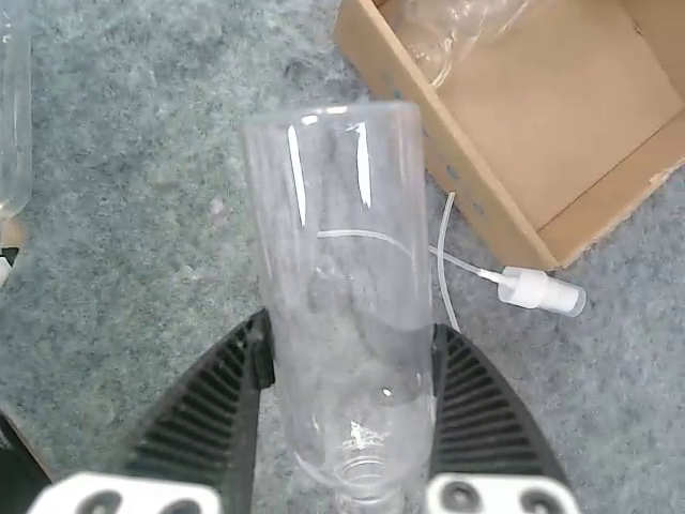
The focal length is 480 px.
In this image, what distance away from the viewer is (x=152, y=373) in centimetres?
24.7

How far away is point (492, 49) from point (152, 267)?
226 millimetres

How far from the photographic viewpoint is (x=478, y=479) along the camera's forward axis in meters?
0.078

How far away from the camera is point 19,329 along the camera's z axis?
237 millimetres

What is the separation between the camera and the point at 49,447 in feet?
0.781

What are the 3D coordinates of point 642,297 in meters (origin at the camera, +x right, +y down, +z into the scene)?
(0.175, 0.024, 0.292)

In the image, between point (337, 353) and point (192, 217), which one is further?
point (192, 217)

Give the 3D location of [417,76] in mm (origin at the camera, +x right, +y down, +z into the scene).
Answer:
(29, -81, 216)

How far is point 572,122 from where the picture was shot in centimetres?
28.8

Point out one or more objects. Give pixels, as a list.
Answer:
- clear bottle (343,214)

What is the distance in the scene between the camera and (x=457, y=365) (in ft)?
0.376

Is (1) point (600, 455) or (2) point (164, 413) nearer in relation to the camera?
(2) point (164, 413)

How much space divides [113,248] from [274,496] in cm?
15.3

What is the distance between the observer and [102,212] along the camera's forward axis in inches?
9.65

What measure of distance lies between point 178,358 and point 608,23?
315mm

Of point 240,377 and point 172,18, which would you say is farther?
point 172,18

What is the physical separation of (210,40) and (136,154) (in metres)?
0.073

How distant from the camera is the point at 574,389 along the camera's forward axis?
28.9 centimetres
